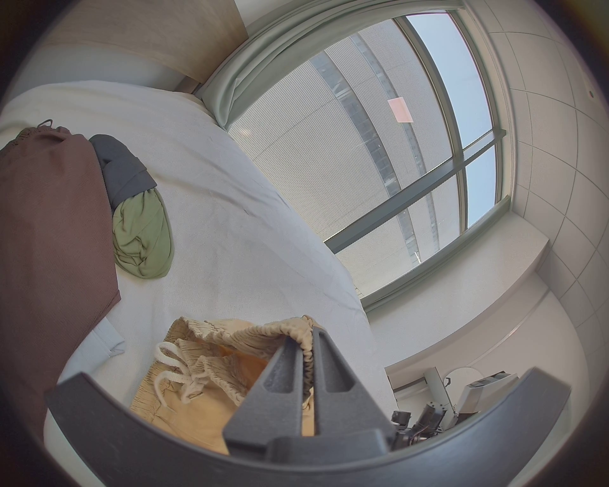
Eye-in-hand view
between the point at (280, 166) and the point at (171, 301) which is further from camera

point at (280, 166)

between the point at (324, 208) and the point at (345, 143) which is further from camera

point at (324, 208)

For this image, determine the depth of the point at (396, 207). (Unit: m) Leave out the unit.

1.32

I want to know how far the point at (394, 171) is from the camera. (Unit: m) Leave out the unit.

1.26

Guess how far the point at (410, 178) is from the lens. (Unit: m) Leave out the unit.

1.31

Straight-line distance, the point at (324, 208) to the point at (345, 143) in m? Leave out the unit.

0.56

